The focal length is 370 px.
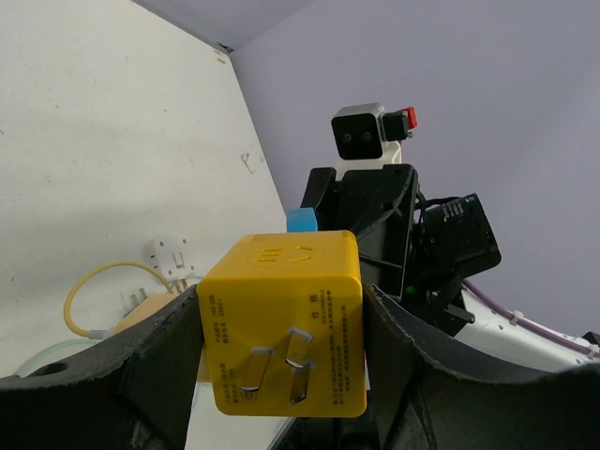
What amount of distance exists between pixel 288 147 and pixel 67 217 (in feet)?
1.87

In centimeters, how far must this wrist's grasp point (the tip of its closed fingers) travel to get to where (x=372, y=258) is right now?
11.2

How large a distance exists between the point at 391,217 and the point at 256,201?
483 millimetres

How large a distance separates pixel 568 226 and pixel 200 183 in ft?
2.19

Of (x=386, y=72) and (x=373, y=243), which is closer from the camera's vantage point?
(x=373, y=243)

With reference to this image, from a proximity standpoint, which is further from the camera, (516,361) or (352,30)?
(352,30)

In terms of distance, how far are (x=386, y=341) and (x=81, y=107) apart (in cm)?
45.3

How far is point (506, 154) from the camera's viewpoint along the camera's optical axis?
701 millimetres

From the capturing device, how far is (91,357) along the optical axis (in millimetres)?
79

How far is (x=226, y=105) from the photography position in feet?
2.41

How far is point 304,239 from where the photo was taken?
165 millimetres

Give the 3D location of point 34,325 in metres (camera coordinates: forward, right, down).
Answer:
(0.299, -0.225, 0.081)

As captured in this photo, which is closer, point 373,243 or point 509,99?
point 373,243

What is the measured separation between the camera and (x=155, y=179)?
1.583 feet

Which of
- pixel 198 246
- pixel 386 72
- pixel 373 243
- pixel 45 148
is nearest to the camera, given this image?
pixel 373 243

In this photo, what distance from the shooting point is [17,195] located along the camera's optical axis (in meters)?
0.32

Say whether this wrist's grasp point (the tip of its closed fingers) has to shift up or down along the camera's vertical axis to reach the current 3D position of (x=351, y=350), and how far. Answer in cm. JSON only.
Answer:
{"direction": "down", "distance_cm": 1.9}

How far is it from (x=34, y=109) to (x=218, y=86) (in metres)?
0.41

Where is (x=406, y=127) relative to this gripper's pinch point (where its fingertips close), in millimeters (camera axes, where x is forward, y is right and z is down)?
(156, 92, -108)

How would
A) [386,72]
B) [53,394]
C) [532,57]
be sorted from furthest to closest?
1. [386,72]
2. [532,57]
3. [53,394]

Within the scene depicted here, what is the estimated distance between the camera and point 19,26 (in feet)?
1.24

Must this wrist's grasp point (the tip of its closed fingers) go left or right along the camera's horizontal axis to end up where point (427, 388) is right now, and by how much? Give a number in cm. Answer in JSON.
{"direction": "right", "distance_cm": 3.2}

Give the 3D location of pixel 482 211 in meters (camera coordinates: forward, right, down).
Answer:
(0.317, 0.154, -0.014)

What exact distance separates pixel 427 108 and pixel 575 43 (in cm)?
26.3

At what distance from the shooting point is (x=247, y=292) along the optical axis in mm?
128

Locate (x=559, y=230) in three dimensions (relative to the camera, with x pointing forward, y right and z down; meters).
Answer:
(0.682, 0.478, 0.004)

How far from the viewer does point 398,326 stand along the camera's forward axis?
97 mm
